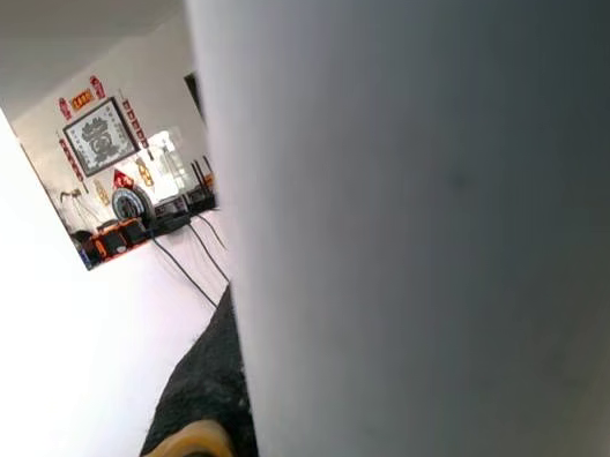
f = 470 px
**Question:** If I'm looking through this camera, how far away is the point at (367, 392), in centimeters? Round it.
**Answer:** roughly 6 cm

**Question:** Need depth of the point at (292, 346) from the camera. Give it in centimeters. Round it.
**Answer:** roughly 6 cm

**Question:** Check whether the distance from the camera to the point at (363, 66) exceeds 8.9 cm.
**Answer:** nope

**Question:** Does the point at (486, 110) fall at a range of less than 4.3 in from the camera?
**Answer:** yep

